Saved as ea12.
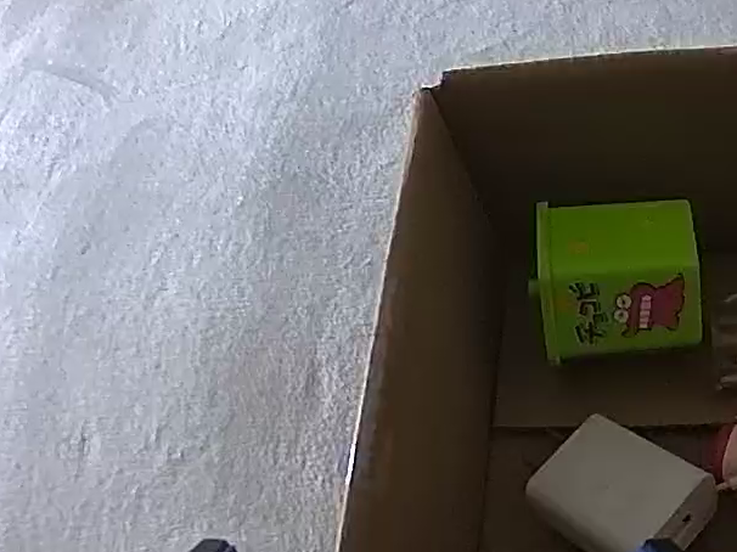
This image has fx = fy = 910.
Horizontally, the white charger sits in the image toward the right.
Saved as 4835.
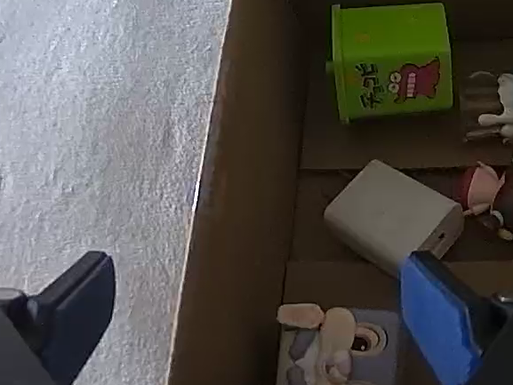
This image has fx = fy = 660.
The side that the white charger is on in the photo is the right.
